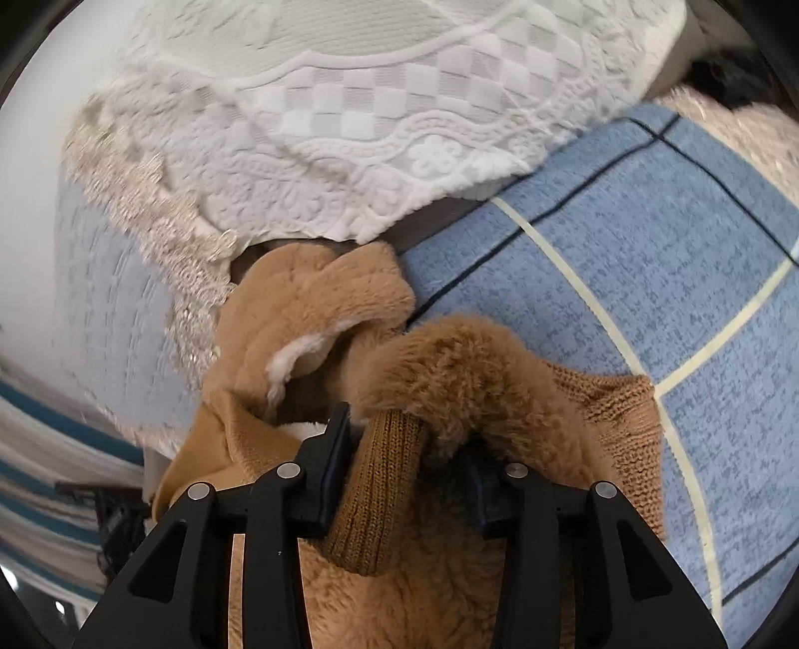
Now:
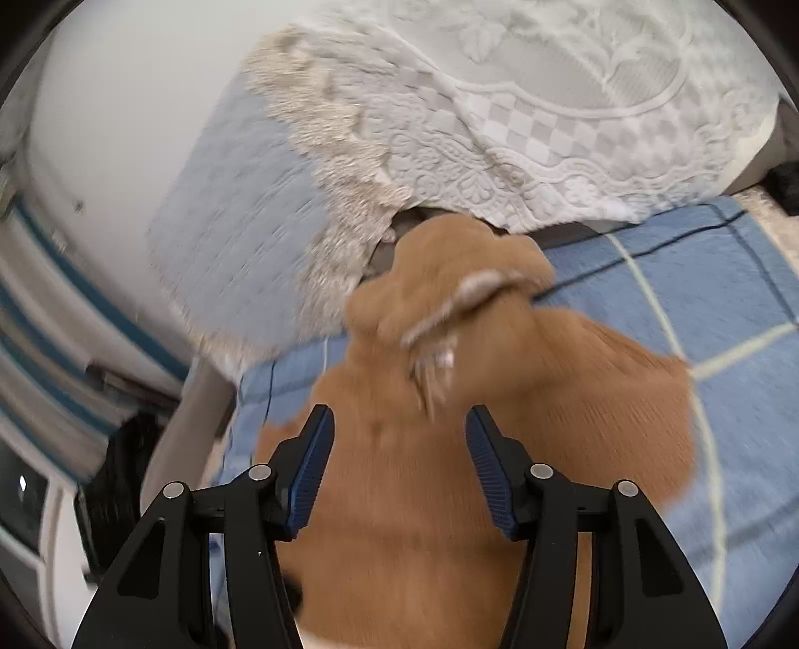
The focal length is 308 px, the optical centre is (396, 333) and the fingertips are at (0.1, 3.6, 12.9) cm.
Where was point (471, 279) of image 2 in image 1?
[281, 352]
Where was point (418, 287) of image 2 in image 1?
[236, 372]
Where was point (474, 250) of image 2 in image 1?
[282, 306]
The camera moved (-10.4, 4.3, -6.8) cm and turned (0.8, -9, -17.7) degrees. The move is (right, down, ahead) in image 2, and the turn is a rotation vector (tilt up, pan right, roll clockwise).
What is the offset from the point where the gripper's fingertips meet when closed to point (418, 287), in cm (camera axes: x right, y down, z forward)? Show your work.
In image 1: (236, 372)
Lens distortion: too large to triangulate
Estimated depth ≈ 27.4 cm
Right of the camera = (x - centre x) × depth / focal length = (418 - 396) × 27.4 / 308 = 2.0 cm
Down from the camera = (y - centre y) × depth / focal length = (287 - 333) × 27.4 / 308 = -4.1 cm
From the fingertips = (right, down, depth) - fingertips = (2.0, -4.1, 27.4) - (0.1, 3.6, 12.9) = (1.9, -7.7, 14.5) cm
Is that point where the fingertips would close? no
